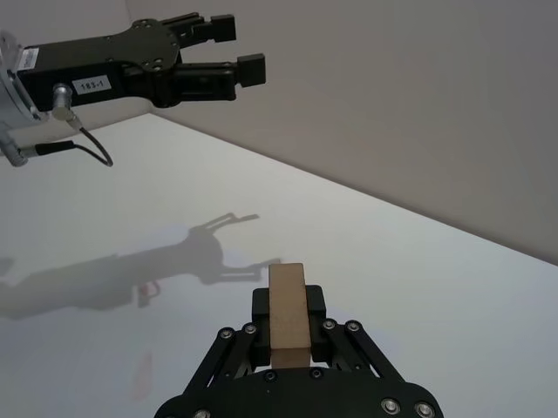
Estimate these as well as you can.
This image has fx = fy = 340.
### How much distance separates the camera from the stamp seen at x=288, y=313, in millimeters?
150

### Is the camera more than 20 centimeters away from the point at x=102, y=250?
Yes

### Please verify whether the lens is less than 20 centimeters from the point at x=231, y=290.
No

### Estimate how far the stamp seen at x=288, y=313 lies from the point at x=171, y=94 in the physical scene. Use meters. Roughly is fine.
0.17

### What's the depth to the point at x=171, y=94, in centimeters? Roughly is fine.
23

